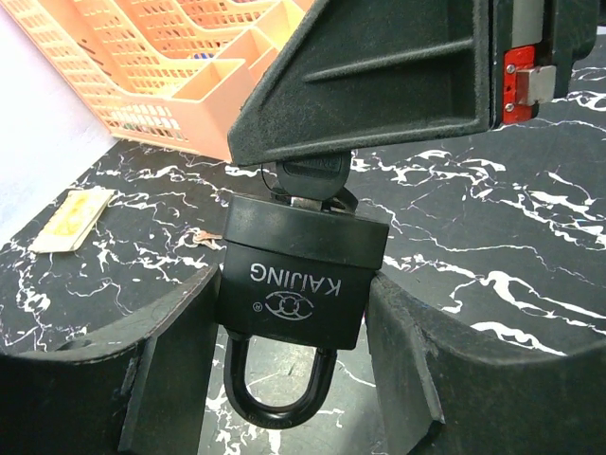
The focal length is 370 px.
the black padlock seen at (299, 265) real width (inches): 2.0
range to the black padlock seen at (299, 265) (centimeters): 12.3
